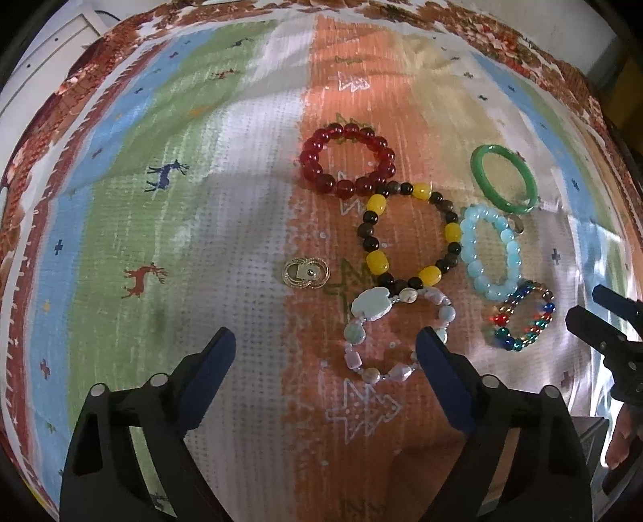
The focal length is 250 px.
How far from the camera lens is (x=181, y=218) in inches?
5.63

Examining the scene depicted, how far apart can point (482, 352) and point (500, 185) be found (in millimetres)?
146

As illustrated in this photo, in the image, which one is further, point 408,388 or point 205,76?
point 205,76

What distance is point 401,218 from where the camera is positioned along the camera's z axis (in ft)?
0.519

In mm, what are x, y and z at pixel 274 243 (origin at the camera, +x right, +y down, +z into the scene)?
(-30, -13, 144)

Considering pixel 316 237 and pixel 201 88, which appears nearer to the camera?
pixel 316 237

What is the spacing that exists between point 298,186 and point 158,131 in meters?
0.157

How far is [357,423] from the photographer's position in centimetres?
11.4

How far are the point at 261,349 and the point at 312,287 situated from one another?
44mm

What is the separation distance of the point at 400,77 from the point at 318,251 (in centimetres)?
24.1

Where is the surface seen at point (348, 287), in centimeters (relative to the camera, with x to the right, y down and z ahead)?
(1.3, 1.3, 13.9)

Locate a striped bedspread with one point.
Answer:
(201, 225)

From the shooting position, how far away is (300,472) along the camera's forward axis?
0.327 feet

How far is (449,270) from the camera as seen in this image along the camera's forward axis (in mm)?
147

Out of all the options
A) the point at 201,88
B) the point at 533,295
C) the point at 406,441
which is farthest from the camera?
the point at 201,88

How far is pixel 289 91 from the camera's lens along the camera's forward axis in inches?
7.43

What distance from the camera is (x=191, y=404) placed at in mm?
64

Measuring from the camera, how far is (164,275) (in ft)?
0.426

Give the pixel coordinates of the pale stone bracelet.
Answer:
[396,333]
